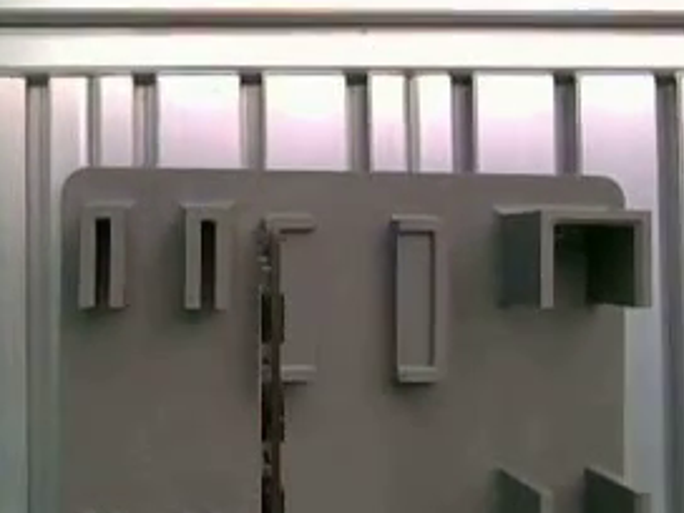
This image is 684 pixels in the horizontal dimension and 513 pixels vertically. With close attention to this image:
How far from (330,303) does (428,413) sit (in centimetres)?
5.4

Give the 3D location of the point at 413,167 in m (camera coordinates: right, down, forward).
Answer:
(0.026, -0.033, 0.377)

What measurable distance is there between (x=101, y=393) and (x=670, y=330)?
0.213 m

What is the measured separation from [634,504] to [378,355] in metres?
0.097

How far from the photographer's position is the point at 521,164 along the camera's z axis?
15.10 inches

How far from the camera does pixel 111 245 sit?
0.330 m

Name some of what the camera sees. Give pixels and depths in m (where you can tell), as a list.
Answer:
- ram (275,383)
- grey holder plate (463,433): 0.374 m

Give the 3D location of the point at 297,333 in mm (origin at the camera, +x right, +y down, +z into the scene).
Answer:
(-16, 27, 359)

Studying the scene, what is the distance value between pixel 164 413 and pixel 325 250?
82 millimetres

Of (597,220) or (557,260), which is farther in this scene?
(557,260)

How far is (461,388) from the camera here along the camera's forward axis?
37.3 cm

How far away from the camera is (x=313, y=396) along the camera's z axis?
36.4 cm

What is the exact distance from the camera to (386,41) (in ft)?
1.232

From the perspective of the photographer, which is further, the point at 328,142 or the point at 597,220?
the point at 328,142

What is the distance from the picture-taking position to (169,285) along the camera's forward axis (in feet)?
1.164

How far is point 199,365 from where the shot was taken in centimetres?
35.7

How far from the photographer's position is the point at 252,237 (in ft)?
1.178
